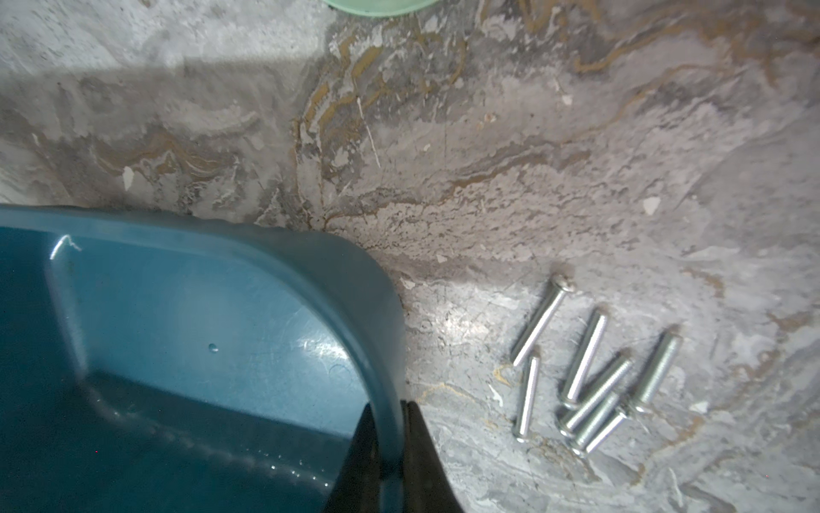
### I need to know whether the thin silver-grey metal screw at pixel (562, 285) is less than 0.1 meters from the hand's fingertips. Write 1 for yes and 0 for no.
1

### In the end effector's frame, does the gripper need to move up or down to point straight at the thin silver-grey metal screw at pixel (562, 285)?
up

